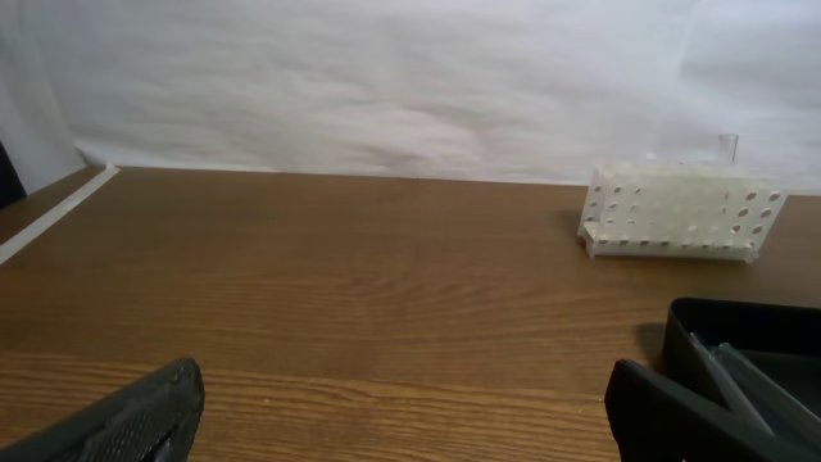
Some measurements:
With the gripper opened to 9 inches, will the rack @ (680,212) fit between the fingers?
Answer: yes
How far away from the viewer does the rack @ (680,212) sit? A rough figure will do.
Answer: 43 centimeters
